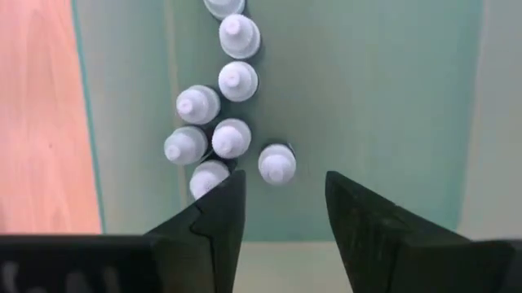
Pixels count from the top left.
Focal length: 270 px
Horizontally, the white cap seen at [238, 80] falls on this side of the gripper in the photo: left
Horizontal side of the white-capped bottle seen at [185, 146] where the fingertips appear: right
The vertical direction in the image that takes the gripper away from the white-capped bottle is down.
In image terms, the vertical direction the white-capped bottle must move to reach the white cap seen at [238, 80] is up.
